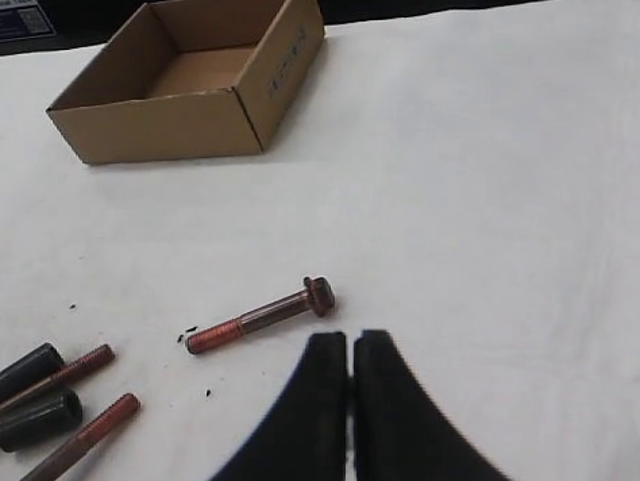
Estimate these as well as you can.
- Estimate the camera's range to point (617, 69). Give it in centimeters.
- Estimated at 38.7 cm.
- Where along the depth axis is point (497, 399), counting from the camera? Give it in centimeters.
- Point (497, 399) sits about 26.3 cm away.
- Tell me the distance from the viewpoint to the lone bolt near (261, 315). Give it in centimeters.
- Somewhere near 32.2 cm.
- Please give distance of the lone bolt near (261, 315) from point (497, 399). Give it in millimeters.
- That's roughly 118 mm.
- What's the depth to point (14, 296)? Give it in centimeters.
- It's roughly 40.4 cm from the lens.
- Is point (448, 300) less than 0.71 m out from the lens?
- Yes
